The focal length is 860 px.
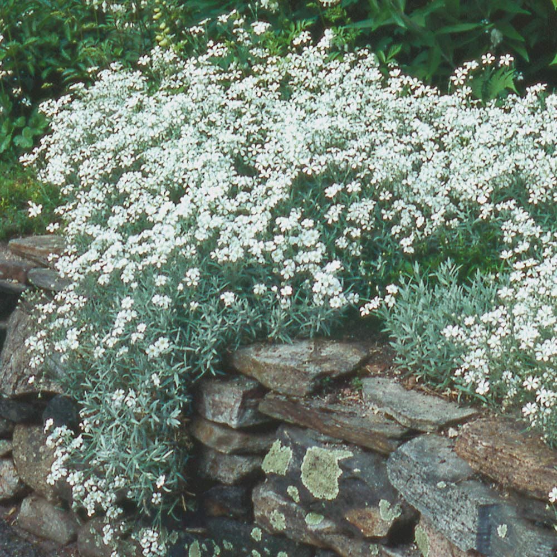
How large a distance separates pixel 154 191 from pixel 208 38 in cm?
205

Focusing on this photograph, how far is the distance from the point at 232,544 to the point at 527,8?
4.33 metres

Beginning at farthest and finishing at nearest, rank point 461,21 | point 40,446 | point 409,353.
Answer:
point 461,21, point 40,446, point 409,353

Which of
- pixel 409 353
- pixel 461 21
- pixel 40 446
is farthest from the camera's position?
pixel 461 21

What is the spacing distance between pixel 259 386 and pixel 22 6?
4643 millimetres

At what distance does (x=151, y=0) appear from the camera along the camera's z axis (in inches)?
270

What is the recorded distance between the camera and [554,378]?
335 cm

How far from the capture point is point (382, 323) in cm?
424

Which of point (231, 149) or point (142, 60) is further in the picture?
point (142, 60)

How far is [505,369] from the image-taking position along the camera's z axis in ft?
11.9

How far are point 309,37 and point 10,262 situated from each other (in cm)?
263

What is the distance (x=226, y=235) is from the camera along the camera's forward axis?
4371mm

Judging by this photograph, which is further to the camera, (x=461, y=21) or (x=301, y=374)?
(x=461, y=21)

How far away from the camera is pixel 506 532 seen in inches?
127

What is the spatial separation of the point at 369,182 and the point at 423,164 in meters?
0.32

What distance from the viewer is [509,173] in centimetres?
454

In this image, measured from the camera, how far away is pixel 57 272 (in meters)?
5.37

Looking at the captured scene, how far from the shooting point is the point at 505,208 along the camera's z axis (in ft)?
14.2

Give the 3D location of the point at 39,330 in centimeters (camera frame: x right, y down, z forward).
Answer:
(-138, 30, 498)

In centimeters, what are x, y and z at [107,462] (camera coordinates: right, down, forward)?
(-88, 94, 442)

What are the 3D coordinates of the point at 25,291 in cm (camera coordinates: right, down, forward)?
(-155, 8, 529)

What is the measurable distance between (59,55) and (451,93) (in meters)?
3.32

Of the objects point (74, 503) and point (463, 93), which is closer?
point (74, 503)
